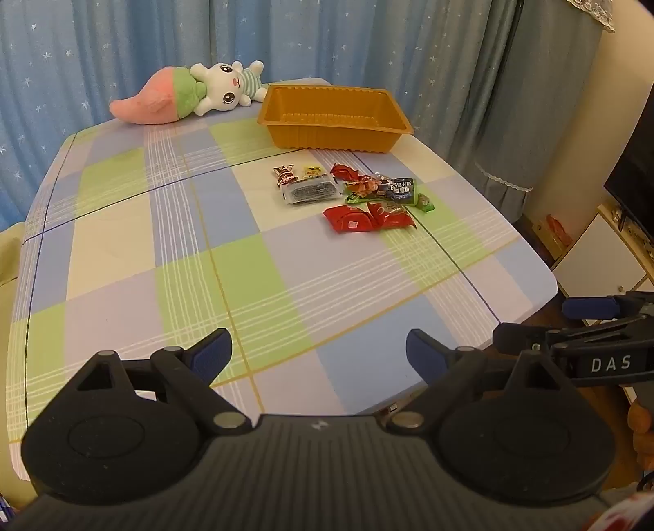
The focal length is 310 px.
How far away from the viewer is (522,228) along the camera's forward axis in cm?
148.0

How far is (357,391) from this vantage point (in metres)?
0.28

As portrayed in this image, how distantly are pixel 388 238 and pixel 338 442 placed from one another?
377 millimetres

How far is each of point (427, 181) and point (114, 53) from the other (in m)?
0.88

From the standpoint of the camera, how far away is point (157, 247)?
37.8 cm

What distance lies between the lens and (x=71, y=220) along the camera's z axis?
399mm

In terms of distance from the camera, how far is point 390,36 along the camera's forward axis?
84.1 cm

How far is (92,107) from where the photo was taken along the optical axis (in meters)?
0.62

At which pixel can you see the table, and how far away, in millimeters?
[123, 253], 367 millimeters

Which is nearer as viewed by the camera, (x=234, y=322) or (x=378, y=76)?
(x=234, y=322)

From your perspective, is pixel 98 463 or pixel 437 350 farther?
pixel 437 350

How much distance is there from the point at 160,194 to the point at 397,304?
40.0 centimetres

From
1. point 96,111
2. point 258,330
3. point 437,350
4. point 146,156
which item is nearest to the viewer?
point 437,350

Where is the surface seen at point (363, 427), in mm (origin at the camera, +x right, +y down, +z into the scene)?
(9, 36, 57)

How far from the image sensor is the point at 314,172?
0.48 meters

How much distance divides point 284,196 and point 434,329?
27.6cm

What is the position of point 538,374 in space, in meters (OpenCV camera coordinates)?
(0.063, 0.033, 0.067)

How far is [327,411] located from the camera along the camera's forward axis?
26.6 cm
